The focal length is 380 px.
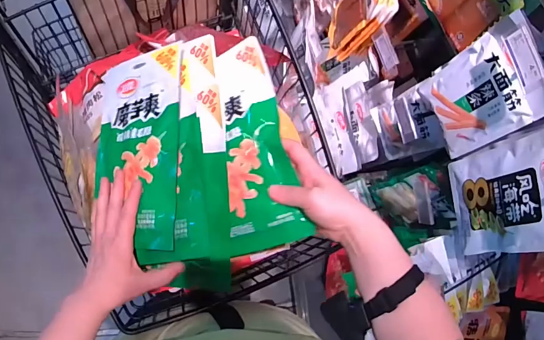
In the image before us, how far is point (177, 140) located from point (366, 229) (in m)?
0.237

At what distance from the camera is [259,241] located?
1.479 feet

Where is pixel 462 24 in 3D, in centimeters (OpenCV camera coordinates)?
(39.9, -26.0, 65.9)

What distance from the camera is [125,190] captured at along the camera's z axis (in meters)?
0.427

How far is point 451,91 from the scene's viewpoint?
0.578m

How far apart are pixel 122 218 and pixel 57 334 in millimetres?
159

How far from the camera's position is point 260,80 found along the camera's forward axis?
1.531 ft

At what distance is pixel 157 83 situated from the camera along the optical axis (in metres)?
0.456

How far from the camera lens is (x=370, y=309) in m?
0.396

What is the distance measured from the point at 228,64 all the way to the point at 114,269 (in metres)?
0.292

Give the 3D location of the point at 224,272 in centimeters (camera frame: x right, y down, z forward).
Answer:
(-5.3, 12.5, 45.5)

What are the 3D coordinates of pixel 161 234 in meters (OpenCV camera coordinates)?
(-0.119, 0.074, 0.411)

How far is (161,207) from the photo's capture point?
0.414m

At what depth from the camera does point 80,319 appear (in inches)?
14.33

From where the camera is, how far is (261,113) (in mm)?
457
